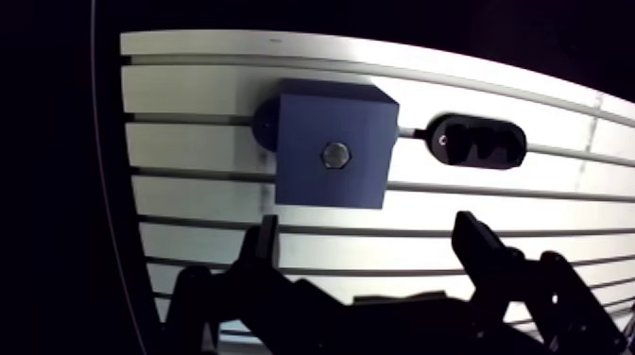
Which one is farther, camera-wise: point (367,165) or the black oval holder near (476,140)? the black oval holder near (476,140)
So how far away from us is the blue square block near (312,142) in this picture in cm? approx. 22.6cm
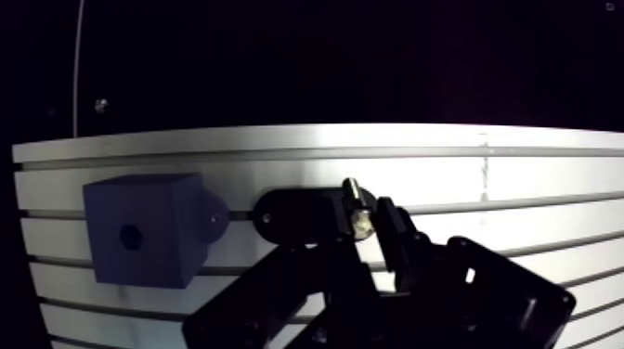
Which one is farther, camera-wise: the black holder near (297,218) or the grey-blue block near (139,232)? the black holder
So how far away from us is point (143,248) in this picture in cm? approx. 22.6cm
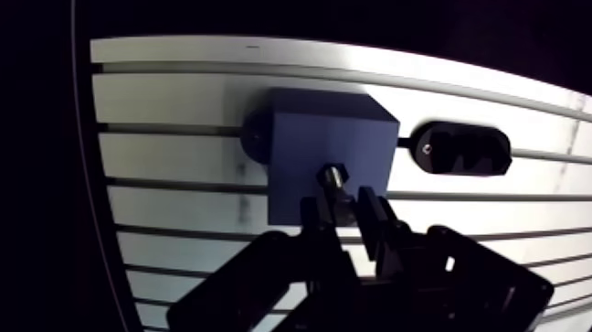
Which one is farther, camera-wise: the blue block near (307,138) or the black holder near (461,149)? the black holder
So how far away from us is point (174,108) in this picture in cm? approx. 25.7cm
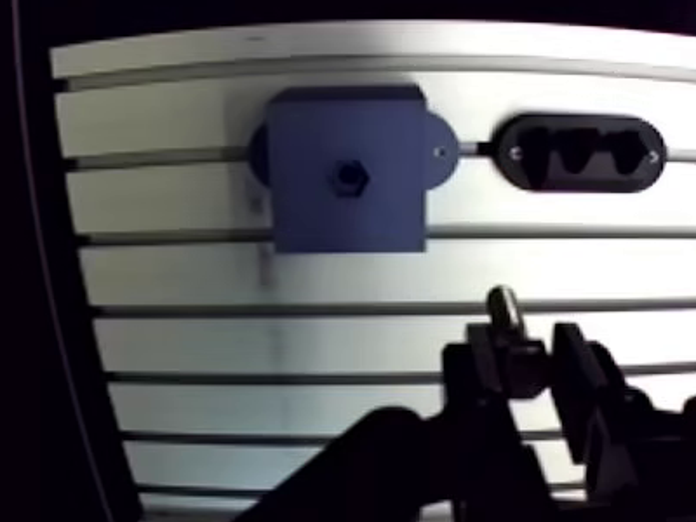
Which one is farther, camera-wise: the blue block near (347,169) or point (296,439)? point (296,439)
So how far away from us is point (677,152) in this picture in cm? approx. 37.1cm
